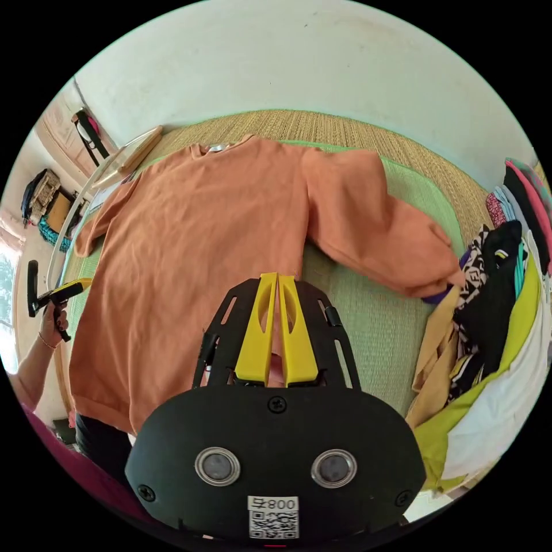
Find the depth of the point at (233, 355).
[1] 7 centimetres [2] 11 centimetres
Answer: [1]
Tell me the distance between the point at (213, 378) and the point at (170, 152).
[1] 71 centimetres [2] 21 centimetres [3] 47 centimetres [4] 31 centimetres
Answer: [1]
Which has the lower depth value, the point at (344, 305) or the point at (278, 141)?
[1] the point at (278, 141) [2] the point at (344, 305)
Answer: [2]
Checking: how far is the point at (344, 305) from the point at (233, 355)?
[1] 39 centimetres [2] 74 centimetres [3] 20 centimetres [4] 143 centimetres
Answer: [3]
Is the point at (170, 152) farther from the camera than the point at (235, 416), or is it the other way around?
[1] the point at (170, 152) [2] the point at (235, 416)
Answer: [1]
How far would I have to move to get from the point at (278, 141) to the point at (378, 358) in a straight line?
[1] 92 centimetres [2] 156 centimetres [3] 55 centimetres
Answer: [3]
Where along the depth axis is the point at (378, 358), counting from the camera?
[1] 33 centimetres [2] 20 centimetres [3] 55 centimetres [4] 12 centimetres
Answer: [2]
